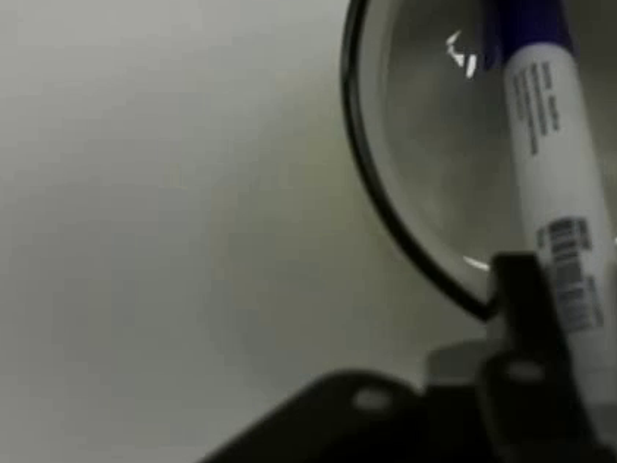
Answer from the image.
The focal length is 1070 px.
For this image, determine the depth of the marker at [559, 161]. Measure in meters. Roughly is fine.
0.18 m

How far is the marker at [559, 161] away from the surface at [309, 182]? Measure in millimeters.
90 mm

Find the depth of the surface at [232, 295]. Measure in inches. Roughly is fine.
10 in

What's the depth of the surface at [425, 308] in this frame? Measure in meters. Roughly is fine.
0.26 m

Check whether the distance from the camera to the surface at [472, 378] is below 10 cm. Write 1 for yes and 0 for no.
0

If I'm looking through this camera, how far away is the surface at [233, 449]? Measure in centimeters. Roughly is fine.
11 cm

